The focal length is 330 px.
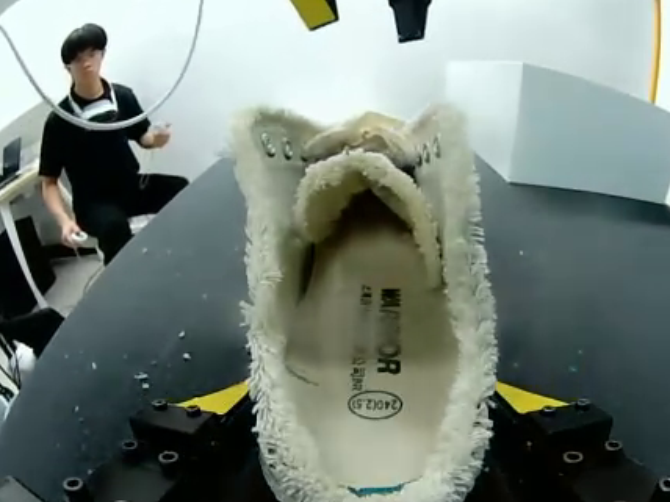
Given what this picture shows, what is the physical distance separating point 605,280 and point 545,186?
192 mm

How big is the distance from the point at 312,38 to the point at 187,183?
822 mm

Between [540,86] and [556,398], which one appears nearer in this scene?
[556,398]

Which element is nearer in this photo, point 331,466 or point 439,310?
point 331,466

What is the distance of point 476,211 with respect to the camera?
0.321ft

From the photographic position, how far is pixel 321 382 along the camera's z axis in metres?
0.107

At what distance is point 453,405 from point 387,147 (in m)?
0.138

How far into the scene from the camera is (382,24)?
3.950 feet

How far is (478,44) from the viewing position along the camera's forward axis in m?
1.204

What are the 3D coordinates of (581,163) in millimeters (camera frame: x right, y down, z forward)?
(289, -112, 305)

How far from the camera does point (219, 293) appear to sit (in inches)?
7.40

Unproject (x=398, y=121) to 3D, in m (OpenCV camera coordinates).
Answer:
(0.034, -0.074, 0.174)

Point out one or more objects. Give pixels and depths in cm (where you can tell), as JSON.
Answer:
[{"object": "insole", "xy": [365, 354], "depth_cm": 11.7}, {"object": "tongue", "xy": [360, 191]}]

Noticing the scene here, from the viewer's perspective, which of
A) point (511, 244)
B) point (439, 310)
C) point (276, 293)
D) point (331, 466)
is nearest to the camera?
point (331, 466)

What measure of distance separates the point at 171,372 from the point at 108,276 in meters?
0.133

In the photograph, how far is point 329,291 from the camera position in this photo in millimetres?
145

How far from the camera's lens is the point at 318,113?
4.685ft

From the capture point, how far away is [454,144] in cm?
10.5
